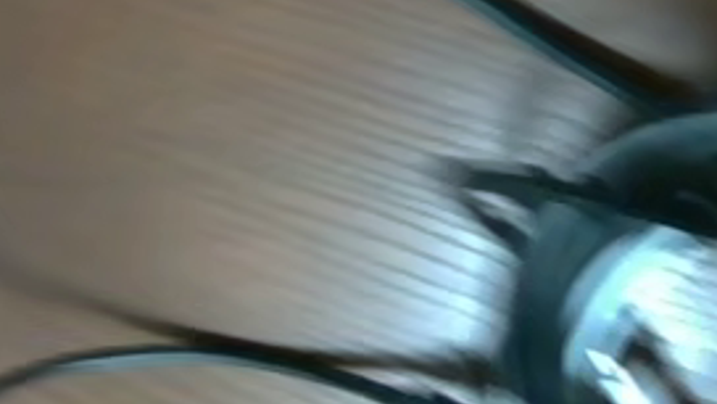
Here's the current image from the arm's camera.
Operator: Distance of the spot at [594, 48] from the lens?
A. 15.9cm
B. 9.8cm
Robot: A
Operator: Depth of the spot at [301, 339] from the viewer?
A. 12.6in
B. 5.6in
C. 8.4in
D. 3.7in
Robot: C
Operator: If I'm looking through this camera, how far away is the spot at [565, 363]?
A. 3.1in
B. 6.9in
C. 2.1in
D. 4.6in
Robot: B
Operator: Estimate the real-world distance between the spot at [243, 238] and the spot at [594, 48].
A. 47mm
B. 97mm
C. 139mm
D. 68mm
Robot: B
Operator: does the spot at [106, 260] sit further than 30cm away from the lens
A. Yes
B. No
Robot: B
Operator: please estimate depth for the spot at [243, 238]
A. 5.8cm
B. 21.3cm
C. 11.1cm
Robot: B
